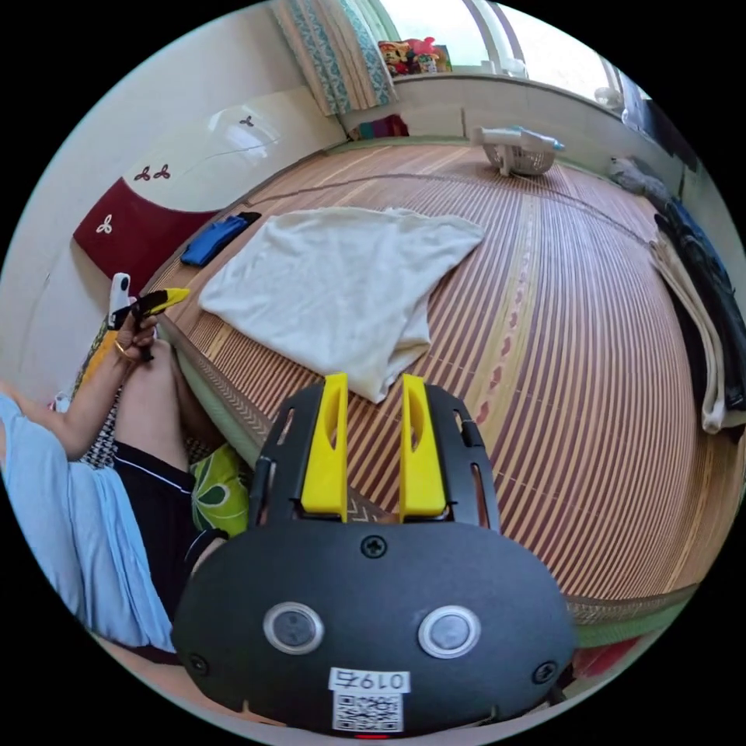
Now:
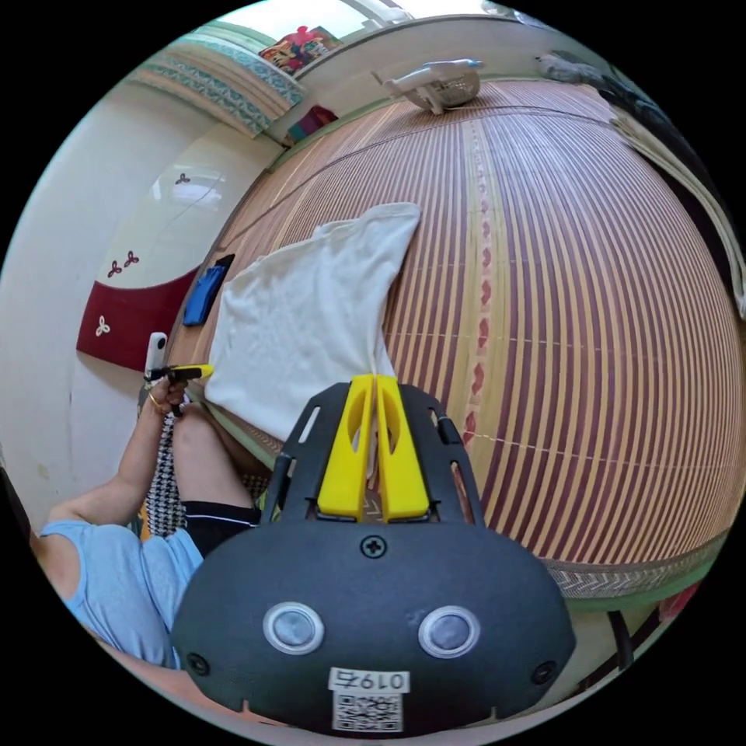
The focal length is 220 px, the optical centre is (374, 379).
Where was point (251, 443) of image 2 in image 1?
[216, 406]
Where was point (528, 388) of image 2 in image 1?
[521, 432]
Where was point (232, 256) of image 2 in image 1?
[258, 214]
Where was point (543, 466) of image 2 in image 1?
[519, 496]
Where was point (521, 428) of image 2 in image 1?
[508, 463]
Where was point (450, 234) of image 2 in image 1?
[488, 287]
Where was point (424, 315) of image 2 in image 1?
[449, 346]
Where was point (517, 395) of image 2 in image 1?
[511, 435]
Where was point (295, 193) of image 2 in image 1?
[347, 185]
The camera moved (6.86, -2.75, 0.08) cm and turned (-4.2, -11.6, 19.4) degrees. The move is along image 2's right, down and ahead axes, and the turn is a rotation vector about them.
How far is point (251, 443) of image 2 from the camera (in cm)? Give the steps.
Match in image 1: (216, 406)
Lens distortion: too large to triangulate
Depth by eye ≈ 43.7 cm
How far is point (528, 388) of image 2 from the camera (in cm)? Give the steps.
Match in image 1: (521, 432)
Lens distortion: too large to triangulate
Depth by eye ≈ 17.2 cm
